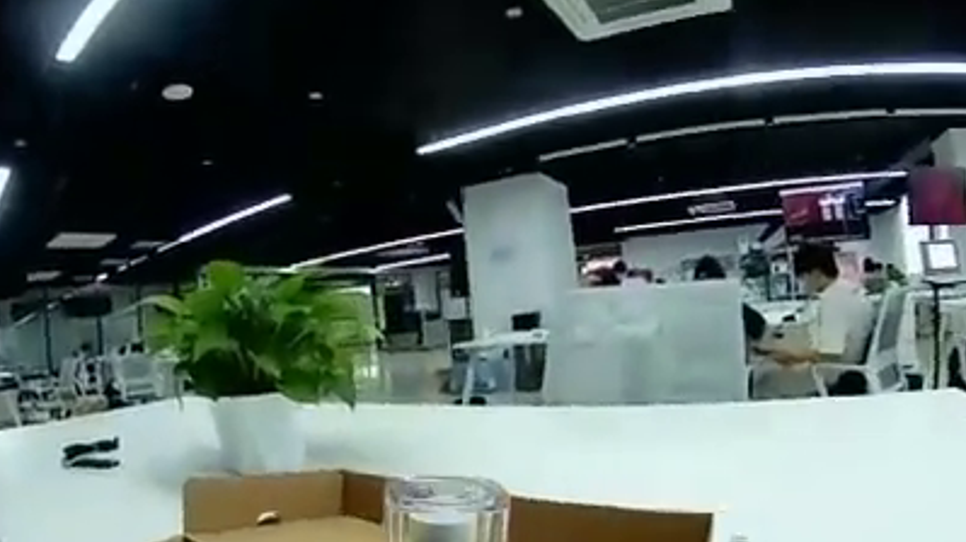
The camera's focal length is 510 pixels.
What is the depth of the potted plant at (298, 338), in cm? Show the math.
True size ~ 27.2 cm
Opposite edges: (203, 396), (355, 304)
Size in the image = sqrt((355 - 203)**2 + (396 - 304)**2) = 178 px
Distance from the camera = focal length * true size / size in the image = 510 * 27.2 / 178 = 77.9 cm
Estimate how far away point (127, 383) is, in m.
4.625
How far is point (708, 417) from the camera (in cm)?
76.6
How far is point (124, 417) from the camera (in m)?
1.375
